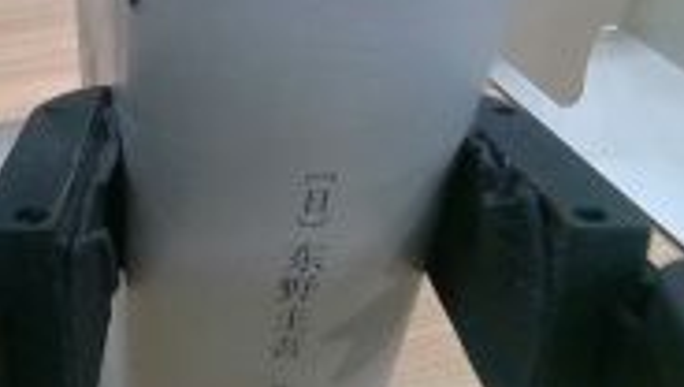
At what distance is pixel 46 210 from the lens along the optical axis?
7.0 centimetres

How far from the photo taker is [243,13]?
70mm

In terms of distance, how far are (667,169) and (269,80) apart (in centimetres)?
25.4

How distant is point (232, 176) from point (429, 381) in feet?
0.481

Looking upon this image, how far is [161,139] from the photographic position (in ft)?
0.265

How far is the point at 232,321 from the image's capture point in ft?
0.305

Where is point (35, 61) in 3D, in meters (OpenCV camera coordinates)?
(-0.115, -0.049, 0.286)

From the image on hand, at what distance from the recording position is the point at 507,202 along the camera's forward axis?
8.5cm

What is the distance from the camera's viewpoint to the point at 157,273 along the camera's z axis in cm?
9.2

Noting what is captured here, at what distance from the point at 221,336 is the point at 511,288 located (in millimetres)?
32

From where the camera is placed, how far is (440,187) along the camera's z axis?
0.093m

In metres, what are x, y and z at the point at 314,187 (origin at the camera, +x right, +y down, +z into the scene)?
(-0.003, -0.001, 0.083)

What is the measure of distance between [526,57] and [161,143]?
22.9cm

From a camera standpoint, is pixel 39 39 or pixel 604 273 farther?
pixel 39 39

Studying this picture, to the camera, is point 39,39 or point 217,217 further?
point 39,39

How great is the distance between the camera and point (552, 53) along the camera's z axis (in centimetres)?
28.2

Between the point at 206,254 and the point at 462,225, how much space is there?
1.13 inches

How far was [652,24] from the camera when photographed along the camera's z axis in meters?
0.363

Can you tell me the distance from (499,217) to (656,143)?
245mm

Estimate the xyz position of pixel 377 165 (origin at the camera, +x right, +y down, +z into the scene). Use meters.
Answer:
(0.003, -0.003, 0.084)
